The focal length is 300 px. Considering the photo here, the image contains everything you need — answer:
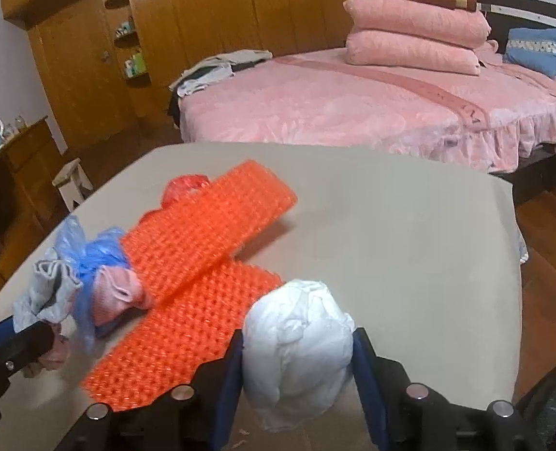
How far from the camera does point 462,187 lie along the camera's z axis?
0.898 feet

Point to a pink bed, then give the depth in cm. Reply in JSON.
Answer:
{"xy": [372, 109], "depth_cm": 64.6}

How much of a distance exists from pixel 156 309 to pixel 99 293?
0.150ft

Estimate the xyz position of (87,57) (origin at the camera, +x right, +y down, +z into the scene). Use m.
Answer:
(-2.187, -1.988, 2.465)

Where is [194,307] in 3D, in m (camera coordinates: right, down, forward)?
(-0.057, 0.054, 0.188)

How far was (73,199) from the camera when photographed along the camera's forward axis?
5.492ft

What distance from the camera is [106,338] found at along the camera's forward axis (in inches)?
7.83

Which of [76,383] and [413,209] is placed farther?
[413,209]

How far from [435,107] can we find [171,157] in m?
0.633

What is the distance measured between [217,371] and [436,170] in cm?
31.9

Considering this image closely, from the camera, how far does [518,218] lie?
0.879 metres

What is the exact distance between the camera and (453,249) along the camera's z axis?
0.687ft

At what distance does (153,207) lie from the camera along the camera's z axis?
1.135 feet

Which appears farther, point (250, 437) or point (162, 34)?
point (162, 34)

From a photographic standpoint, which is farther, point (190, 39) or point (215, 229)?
point (190, 39)

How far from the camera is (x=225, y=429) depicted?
67 mm

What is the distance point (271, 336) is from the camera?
0.095m

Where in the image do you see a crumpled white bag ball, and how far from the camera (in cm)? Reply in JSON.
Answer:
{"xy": [299, 346], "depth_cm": 9.5}

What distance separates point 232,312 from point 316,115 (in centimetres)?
57.0
